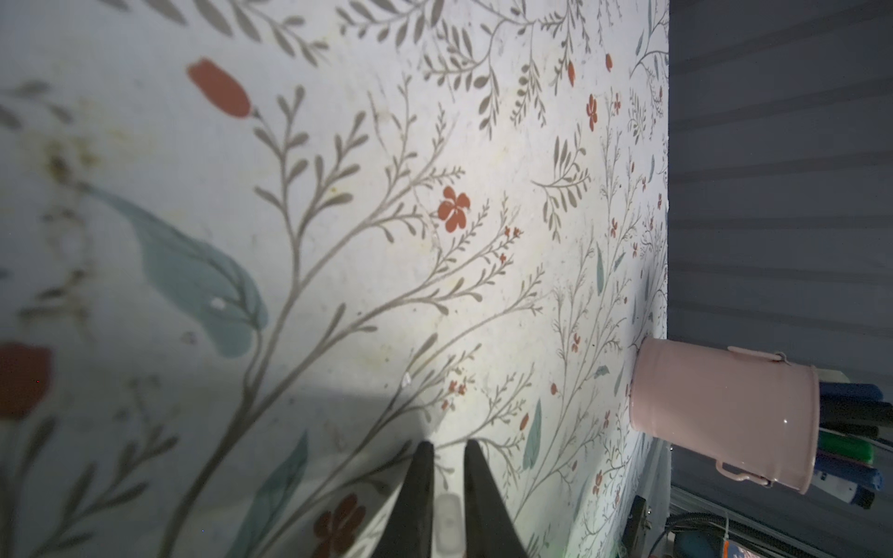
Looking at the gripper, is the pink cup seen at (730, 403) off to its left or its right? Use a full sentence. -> In this image, the pink cup seen at (730, 403) sits on the gripper's right.
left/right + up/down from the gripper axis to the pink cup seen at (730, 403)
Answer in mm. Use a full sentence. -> The in-plane displacement from the gripper axis to the pink cup seen at (730, 403) amounts to 228 mm right and 108 mm down.
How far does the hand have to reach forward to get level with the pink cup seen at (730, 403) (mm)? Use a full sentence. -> Along the tool axis, the pink cup seen at (730, 403) sits beyond the tool tip by 118 mm.
